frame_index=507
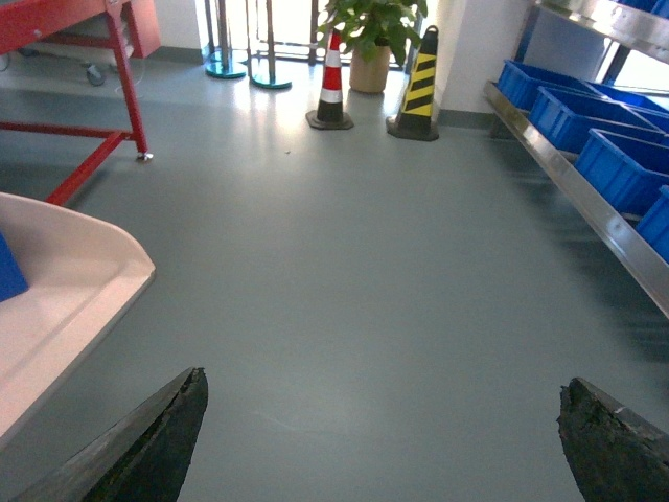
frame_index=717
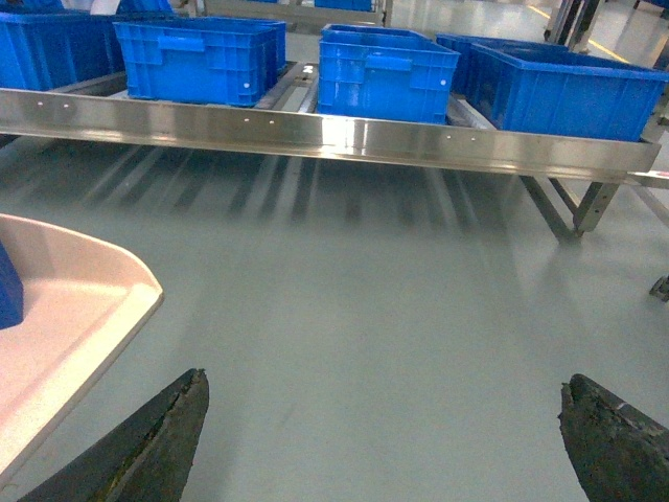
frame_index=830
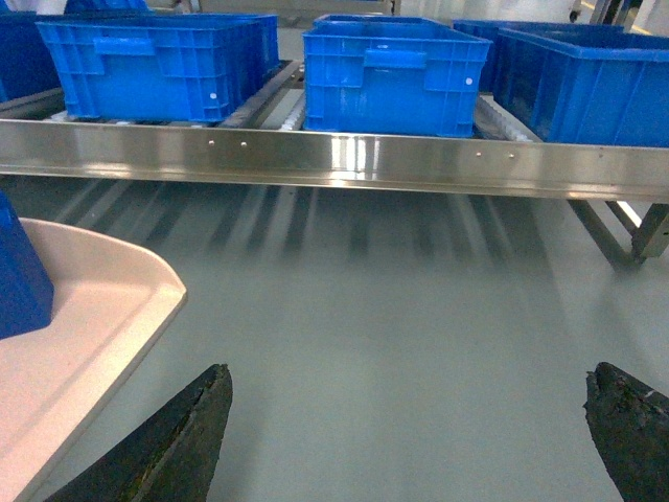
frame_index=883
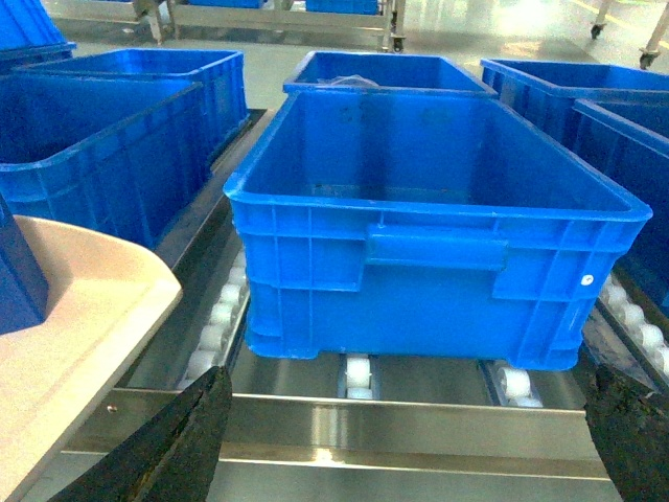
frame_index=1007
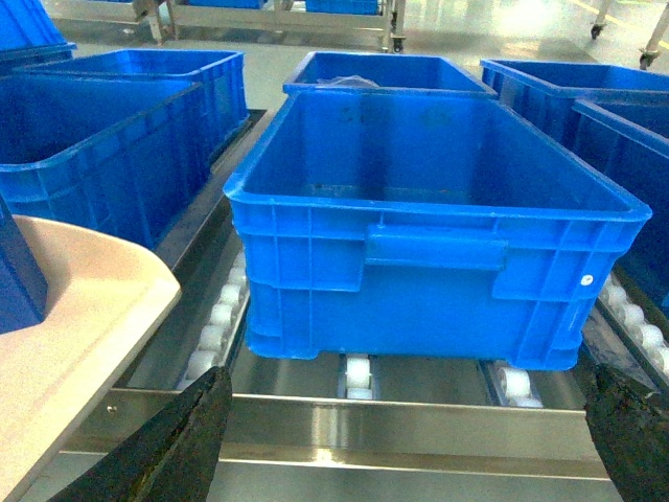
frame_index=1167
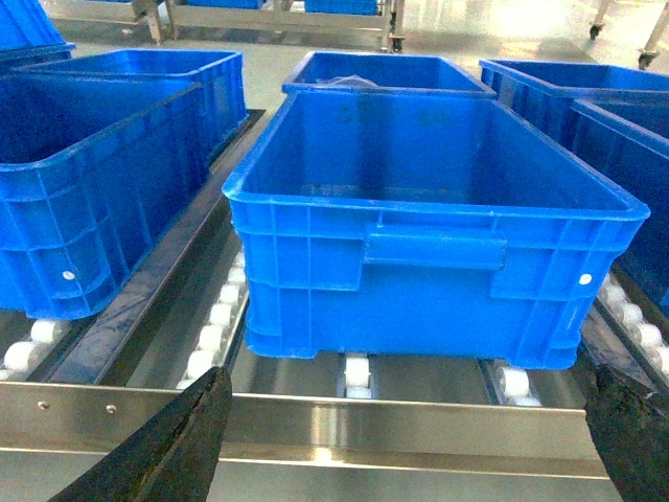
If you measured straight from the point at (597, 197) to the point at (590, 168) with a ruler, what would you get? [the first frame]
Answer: 16.2 centimetres.
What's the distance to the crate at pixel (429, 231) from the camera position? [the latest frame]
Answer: 30.4 centimetres.
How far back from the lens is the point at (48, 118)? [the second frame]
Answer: 99.0 centimetres.
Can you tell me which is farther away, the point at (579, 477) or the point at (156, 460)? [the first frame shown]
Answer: The point at (579, 477).
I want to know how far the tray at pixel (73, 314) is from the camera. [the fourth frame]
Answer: 27.5 centimetres.
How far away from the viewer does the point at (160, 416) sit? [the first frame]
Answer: 8.1 centimetres.
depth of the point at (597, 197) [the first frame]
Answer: 161.4 centimetres.
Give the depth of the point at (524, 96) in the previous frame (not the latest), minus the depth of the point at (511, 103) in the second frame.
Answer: -14.1 centimetres.
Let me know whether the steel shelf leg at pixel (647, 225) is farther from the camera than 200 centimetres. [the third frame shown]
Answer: Nope.
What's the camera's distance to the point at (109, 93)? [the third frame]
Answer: 77.8 centimetres.
